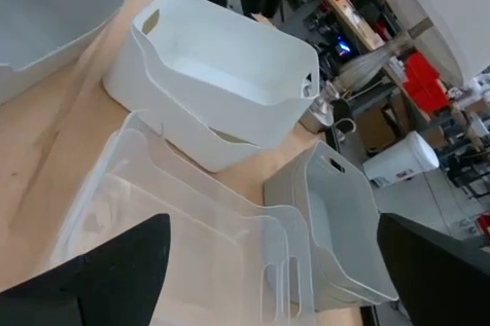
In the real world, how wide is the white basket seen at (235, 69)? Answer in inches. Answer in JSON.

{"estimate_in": 7.3}

